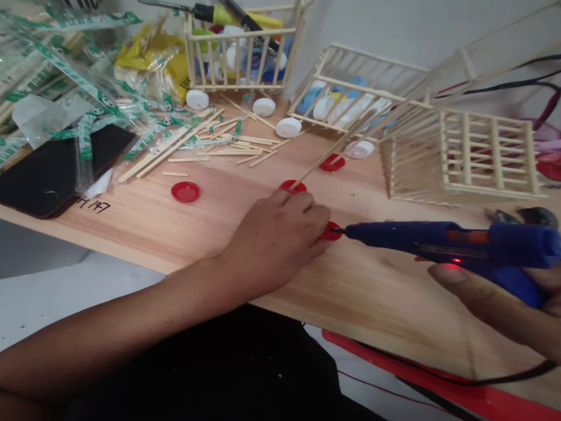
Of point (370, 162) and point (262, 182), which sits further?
point (370, 162)

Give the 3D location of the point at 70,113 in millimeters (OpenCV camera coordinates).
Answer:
(-243, -155, 158)

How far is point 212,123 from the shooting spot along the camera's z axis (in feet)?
0.82

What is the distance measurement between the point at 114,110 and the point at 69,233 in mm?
191

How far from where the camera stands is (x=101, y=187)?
0.16 m

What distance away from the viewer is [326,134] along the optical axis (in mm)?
310

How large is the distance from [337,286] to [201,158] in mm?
250

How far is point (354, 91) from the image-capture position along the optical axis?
0.741 feet

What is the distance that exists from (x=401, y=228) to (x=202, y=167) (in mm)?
210

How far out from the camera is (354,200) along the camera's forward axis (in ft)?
0.93

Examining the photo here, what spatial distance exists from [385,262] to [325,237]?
0.280 ft

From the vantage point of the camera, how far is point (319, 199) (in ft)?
0.87

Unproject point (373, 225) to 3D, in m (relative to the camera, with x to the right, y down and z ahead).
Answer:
(0.074, 0.017, 0.187)

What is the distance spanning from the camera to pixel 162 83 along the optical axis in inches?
8.16

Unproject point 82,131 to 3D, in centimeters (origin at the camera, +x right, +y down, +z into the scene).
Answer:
(-21.2, -11.6, 14.9)

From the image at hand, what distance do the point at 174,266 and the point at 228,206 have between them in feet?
0.34

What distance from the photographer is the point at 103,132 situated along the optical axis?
0.17 m

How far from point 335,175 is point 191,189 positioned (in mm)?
197

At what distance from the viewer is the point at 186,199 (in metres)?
0.20
